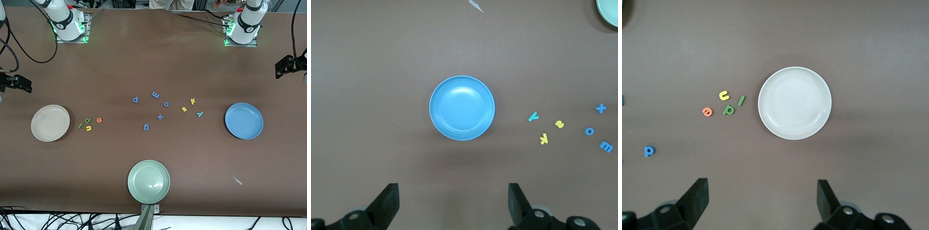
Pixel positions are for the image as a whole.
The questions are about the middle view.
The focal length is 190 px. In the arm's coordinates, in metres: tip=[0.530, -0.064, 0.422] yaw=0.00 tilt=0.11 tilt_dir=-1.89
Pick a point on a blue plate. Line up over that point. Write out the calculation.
Blue plate: pixel (462, 107)
Where the gripper would land: (467, 111)
Gap right in the image ≈ -0.015 m
Gap up in the image ≈ 0.012 m
Image right, in the arm's axes = (cos(yaw), sin(yaw)) = (cos(0.00), sin(0.00)) = (1.000, 0.000)
Image up, in the arm's axes = (-sin(yaw), cos(yaw)) = (0.000, 1.000)
Move = gap right × image right + gap up × image up = -0.015 × (1.000, 0.000) + 0.012 × (0.000, 1.000) = (-0.015, 0.012) m
New position = tip + move = (0.530, -0.064) + (-0.015, 0.012) = (0.515, -0.052) m
Length of the move = √((-0.015)² + 0.012²) = 0.019 m
Lined up before the move (within 0.02 m)? 0.019 < 0.02, so yes
